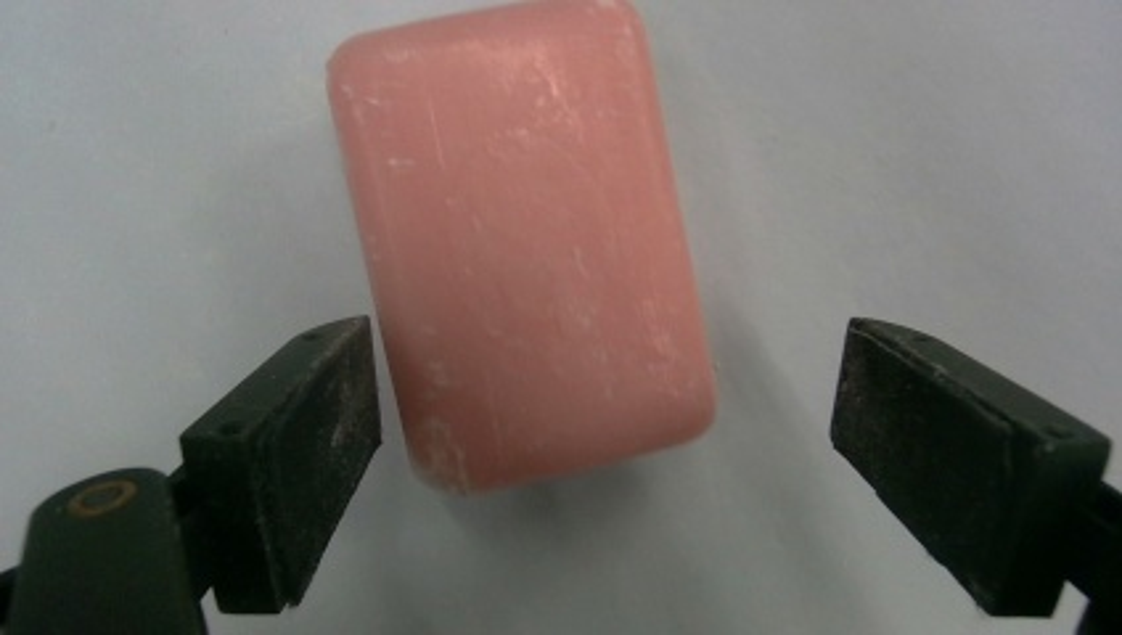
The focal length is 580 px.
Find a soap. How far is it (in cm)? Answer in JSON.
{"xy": [496, 112], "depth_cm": 8.7}
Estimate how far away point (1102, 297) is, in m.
0.124
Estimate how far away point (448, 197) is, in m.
0.087
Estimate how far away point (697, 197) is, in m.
0.118
